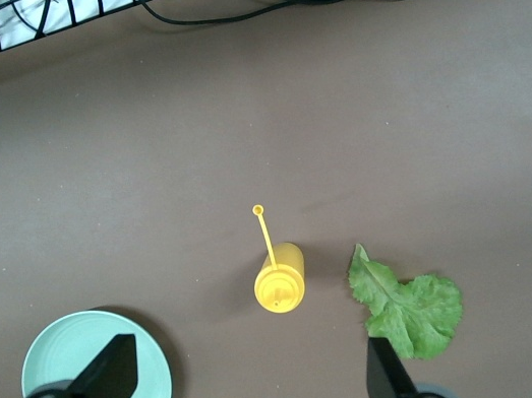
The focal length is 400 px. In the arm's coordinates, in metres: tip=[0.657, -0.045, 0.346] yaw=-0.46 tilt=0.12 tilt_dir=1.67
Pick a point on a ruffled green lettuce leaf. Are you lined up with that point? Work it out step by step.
Ruffled green lettuce leaf: pixel (408, 308)
Spot straight below the gripper: (283, 259)
Error right in the picture ≈ 0.150 m
Error up in the picture ≈ -0.077 m
Picture right, in the arm's axes = (cos(yaw), sin(yaw)) = (cos(-0.46), sin(-0.46)) = (0.896, -0.444)
Picture up, in the arm's axes = (-sin(yaw), cos(yaw)) = (0.444, 0.896)
Move = error right × picture right + error up × picture up = 0.150 × (0.896, -0.444) + (-0.077) × (0.444, 0.896) = (0.100, -0.136) m
New position = tip + move = (0.657, -0.045) + (0.100, -0.136) = (0.757, -0.181) m
Length of the move = √(0.100² + (-0.136)²) = 0.169 m
Lined up (within 0.02 m)? 0.169 ≥ 0.02, so no
